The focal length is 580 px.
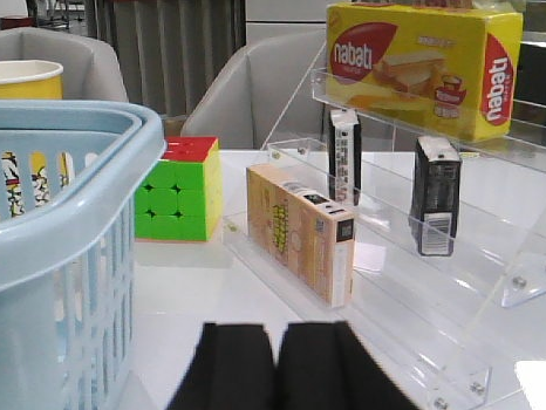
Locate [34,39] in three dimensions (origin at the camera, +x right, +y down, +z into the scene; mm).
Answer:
(-458, -318, 1114)

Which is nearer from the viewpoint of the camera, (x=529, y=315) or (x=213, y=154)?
(x=529, y=315)

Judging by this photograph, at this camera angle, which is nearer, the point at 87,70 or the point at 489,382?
the point at 489,382

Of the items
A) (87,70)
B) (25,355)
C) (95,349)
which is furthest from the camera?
(87,70)

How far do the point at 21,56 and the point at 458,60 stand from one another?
0.950 metres

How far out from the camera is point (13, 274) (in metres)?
0.199

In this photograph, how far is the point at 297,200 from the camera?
1.625ft

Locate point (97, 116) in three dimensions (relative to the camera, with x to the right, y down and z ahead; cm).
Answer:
(-11.6, -5.8, 38.2)

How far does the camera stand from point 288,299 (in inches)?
19.97

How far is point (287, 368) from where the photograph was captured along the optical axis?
99mm

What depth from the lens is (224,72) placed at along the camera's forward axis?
1086 millimetres

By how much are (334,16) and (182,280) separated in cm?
28.5

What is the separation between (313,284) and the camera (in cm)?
49.8

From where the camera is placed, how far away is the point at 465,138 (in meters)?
0.441

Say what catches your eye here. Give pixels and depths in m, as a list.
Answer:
- nabati box [422, 66]: 0.459 m

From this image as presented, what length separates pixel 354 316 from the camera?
48.2 centimetres

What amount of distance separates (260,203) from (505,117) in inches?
9.15

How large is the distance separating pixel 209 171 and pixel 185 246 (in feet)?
0.271
